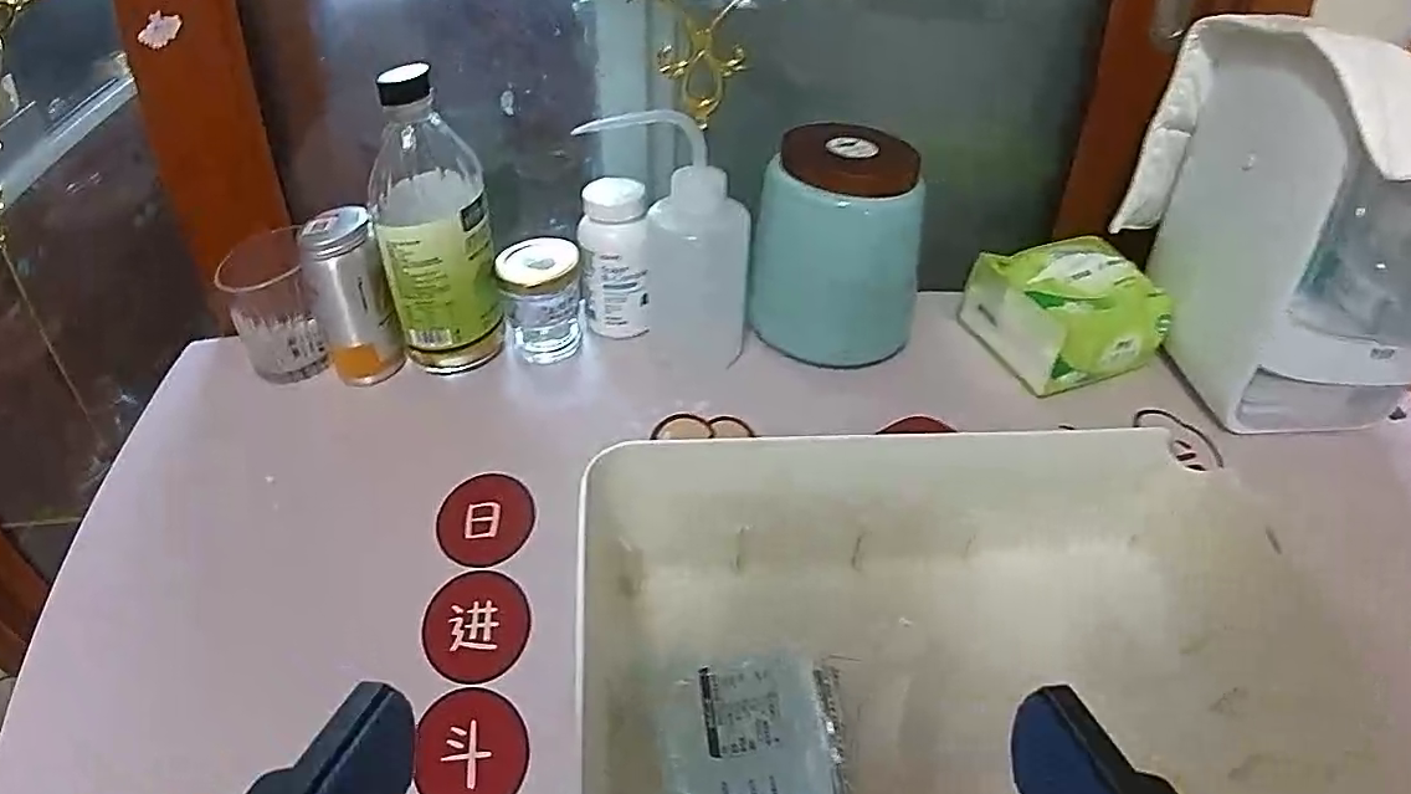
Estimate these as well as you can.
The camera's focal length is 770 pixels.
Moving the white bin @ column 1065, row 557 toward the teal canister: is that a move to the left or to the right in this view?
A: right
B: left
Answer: B: left
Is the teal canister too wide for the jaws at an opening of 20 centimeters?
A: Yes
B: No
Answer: B: No
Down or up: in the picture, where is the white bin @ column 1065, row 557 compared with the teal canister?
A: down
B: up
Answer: A: down
